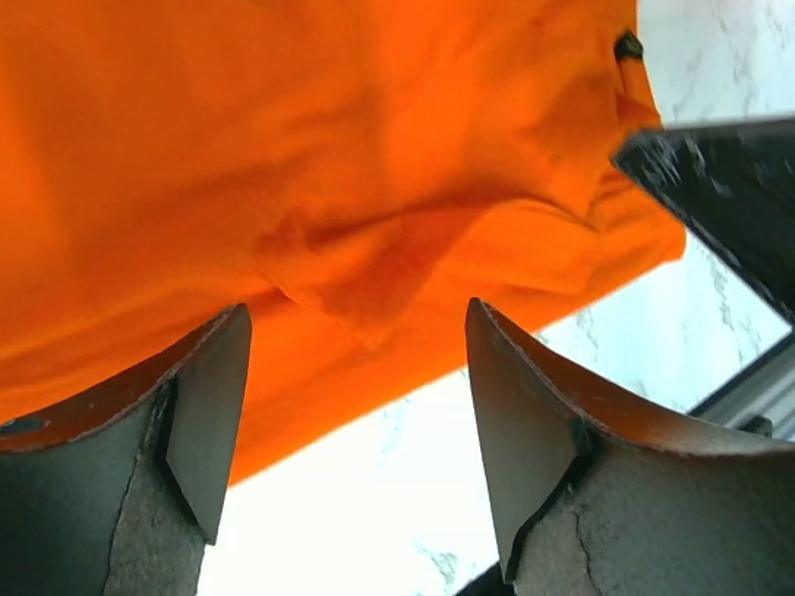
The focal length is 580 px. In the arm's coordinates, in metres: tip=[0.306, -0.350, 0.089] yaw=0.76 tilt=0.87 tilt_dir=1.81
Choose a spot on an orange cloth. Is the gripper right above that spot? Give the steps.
Orange cloth: at (338, 112)
Spot straight below the gripper: (264, 274)
Offset right in the image ≈ 0.030 m
Offset up in the image ≈ 0.057 m
Image right, in the arm's axes = (cos(yaw), sin(yaw)) = (cos(0.76), sin(0.76)) = (0.725, 0.689)
Image up, in the arm's axes = (-sin(yaw), cos(yaw)) = (-0.689, 0.725)
Move = offset right · image right + offset up · image up = 0.030 · (0.725, 0.689) + 0.057 · (-0.689, 0.725) = (-0.018, 0.062) m
New position = tip + move = (0.306, -0.350) + (-0.018, 0.062) = (0.288, -0.288) m
Distance to move = √((-0.018)² + 0.062²) = 0.065 m
Lined up (within 0.02 m)? 0.065 ≥ 0.02, so no
